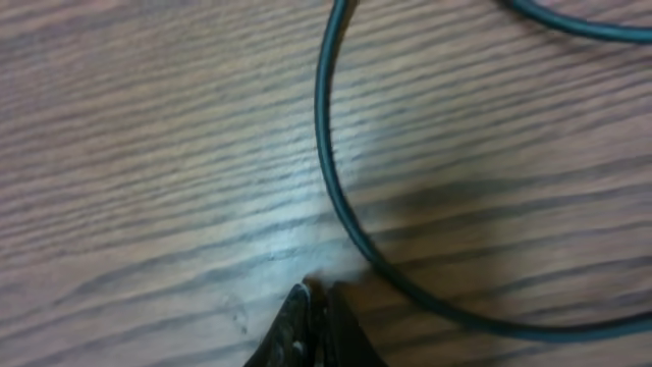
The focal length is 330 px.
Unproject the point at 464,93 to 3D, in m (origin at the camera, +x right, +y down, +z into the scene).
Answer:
(0.043, -0.027, 0.100)

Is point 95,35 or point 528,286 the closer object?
point 528,286

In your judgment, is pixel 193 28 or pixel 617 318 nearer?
pixel 617 318

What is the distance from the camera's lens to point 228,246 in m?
0.105

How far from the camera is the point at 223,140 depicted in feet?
0.354

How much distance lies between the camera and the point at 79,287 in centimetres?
11.0

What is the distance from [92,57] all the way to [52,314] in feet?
0.293

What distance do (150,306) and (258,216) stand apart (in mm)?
46

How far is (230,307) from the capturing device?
4.07 inches

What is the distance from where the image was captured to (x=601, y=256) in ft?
0.303

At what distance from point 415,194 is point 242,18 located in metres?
0.081

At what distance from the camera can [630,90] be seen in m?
0.095

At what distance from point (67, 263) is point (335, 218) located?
0.093 meters

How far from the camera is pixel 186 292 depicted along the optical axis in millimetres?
105

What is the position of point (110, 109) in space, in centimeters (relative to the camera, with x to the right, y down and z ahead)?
(-7.4, -2.5, 11.4)

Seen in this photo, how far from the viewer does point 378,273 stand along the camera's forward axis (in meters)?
0.099

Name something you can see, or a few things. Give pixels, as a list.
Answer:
- cable curve (331, 194)
